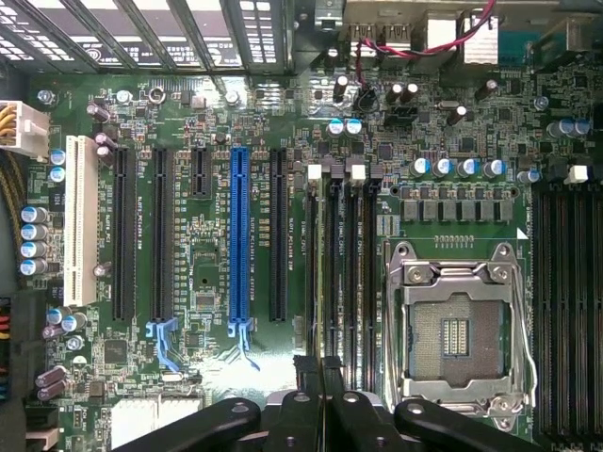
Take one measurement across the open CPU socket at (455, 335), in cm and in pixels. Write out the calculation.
True span ≈ 7.7 cm
Opposite edges: (385, 334), (528, 337)
Span in the image = sqrt((528 - 385)^2 + (337 - 334)^2) = 143 px
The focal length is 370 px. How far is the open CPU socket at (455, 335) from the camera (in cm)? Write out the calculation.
Distance = focal length * true span / span in the image = 370 * 7.7 / 143 = 19.9 cm
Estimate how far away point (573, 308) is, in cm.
20.2
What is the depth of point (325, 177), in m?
0.20
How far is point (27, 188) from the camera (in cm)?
19.7
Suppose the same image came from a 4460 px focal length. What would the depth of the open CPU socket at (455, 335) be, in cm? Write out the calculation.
Distance = focal length * true span / span in the image = 4460 * 7.7 / 143 = 240.2 cm
